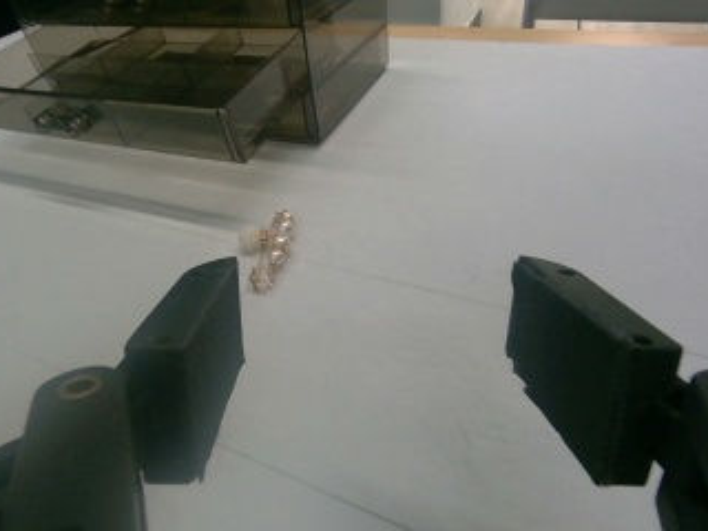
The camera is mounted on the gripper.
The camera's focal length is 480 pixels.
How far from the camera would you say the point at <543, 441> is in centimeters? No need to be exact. 15 centimeters
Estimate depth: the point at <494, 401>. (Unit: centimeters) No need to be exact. 16 centimeters
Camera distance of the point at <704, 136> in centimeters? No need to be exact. 27 centimeters
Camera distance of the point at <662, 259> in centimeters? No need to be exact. 21 centimeters
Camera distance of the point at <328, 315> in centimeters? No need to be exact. 20 centimeters
